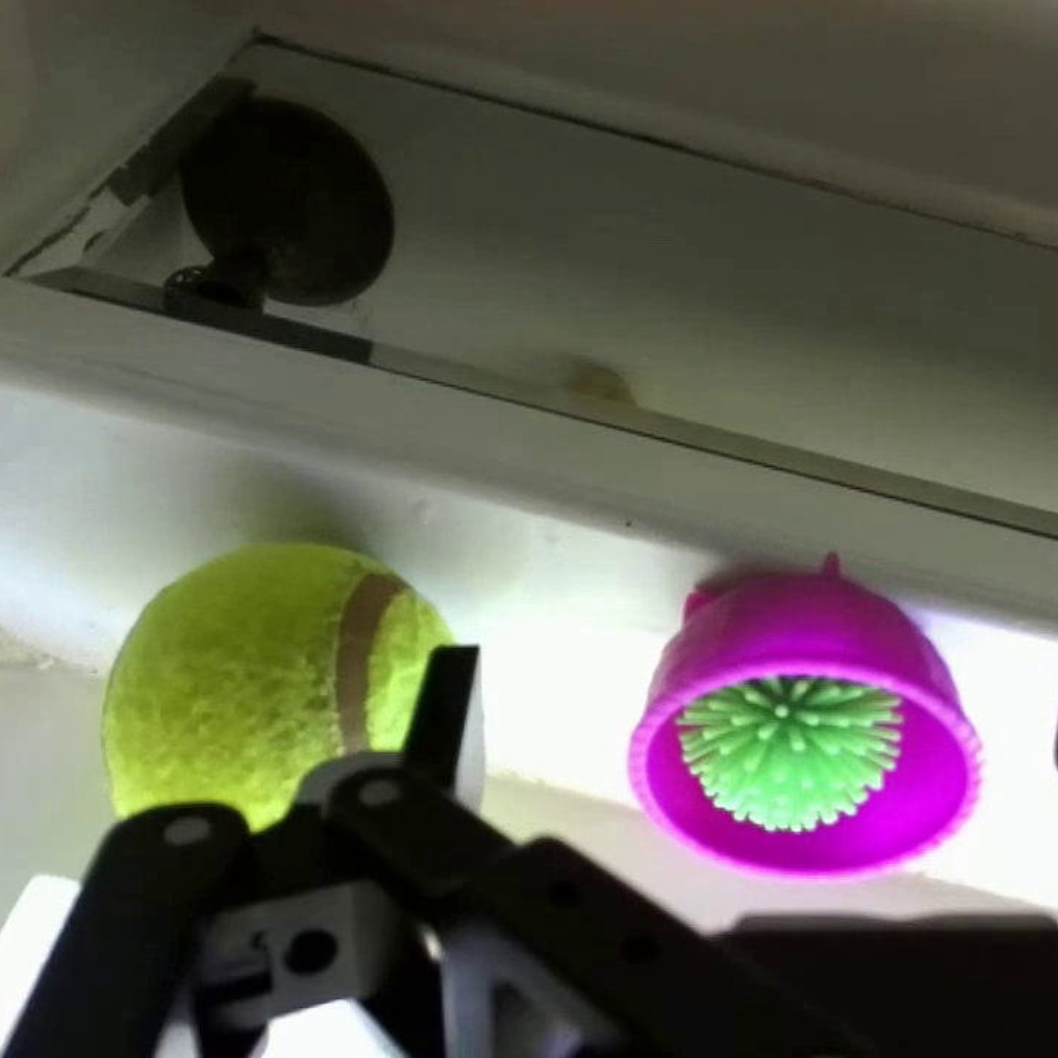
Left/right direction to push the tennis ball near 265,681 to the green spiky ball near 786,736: right.
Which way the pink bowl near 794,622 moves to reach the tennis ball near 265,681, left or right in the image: left.
